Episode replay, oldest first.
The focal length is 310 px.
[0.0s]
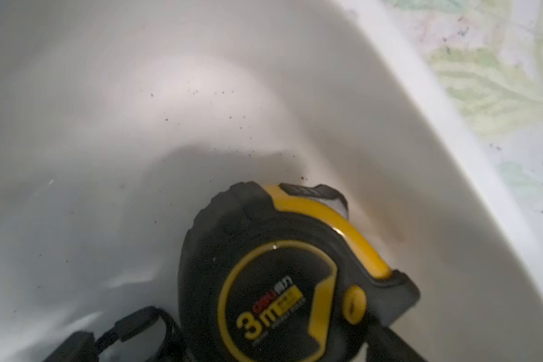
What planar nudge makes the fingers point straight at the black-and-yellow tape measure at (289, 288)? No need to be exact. Right 17 millimetres, up 19 millimetres.
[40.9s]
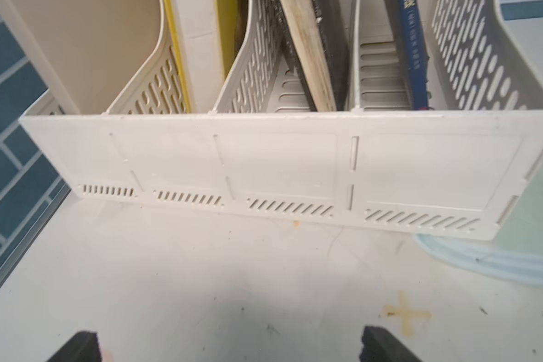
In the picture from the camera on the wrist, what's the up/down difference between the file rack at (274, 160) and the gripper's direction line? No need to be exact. Up 1 millimetre.
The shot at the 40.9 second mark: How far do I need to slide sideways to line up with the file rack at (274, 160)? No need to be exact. Right 29 millimetres.
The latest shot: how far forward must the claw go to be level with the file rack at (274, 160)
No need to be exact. Approx. 108 millimetres.
